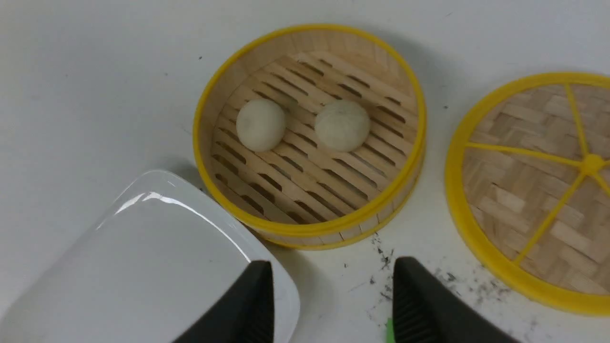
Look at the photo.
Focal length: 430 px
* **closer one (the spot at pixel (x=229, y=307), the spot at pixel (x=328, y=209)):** The spot at pixel (x=229, y=307)
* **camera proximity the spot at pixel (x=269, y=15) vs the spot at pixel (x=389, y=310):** The spot at pixel (x=389, y=310)
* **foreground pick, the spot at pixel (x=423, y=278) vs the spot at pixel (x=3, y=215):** The spot at pixel (x=423, y=278)
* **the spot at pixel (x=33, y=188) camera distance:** 52.3 centimeters
